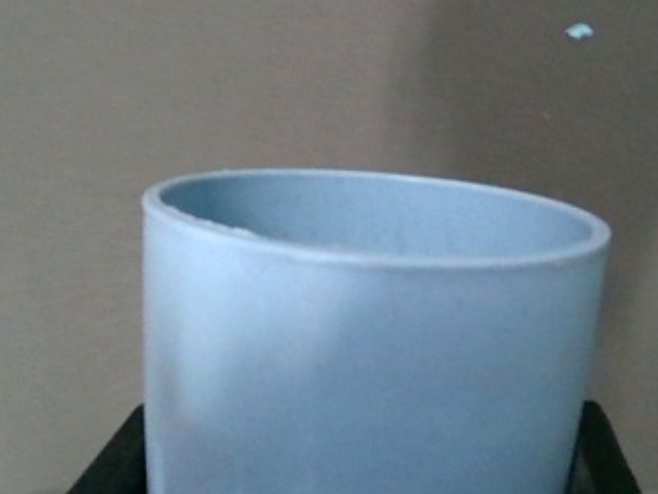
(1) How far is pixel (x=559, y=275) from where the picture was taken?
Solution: 10.9 centimetres
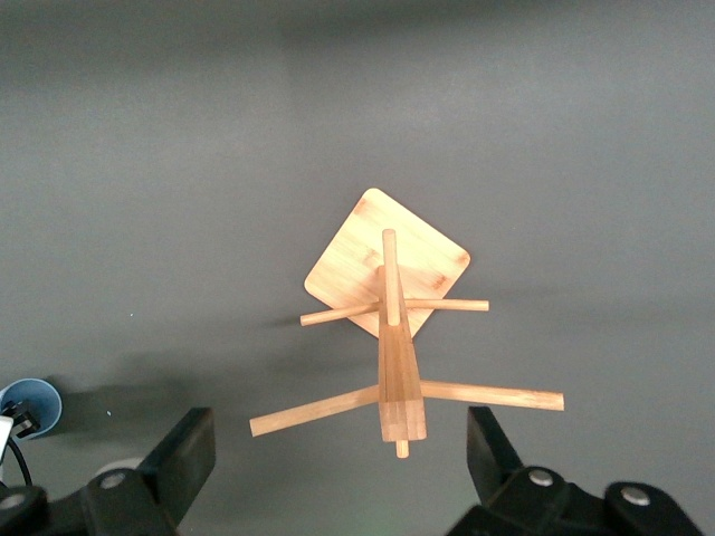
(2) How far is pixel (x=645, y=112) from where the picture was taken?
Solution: 51.7 centimetres
